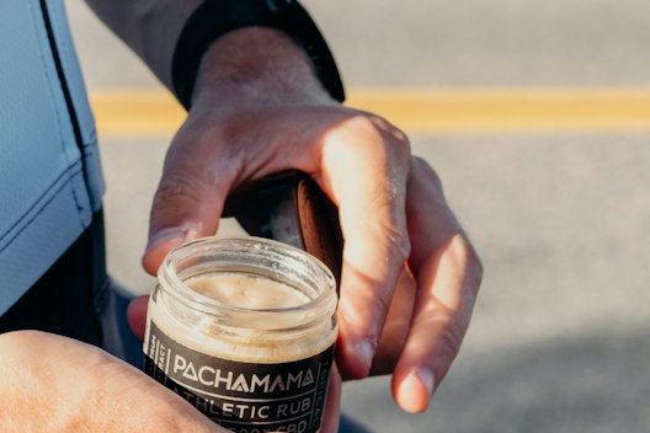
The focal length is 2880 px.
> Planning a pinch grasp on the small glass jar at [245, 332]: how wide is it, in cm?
6.7 centimeters
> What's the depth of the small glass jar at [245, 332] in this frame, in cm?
96.3 centimeters
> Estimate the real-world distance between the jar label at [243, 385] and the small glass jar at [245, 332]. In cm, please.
1.8 centimeters
